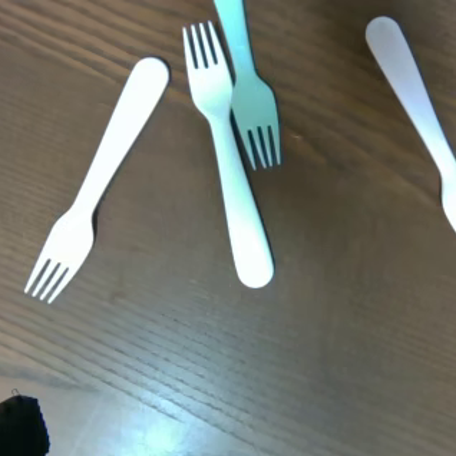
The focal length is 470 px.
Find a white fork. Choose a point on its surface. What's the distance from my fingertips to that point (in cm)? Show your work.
Where the fingertips would meet: pixel (251, 423), depth ~ 9.5 cm
White fork: pixel (66, 250), depth ~ 28.4 cm
Ahead = object depth - fingertip depth = 28.4 - 9.5 = 18.9 cm
Right of the fingertips ~ -11.5 cm
Down from the fingertips ~ -3.9 cm
Distance = sqrt(ahead**2 + right**2 + down**2) = sqrt(18.9**2 + (-11.5)**2 + (-3.9)**2) = 22.5 cm
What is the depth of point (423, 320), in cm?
29.0
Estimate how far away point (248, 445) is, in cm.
28.7
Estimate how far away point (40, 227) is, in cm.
28.6
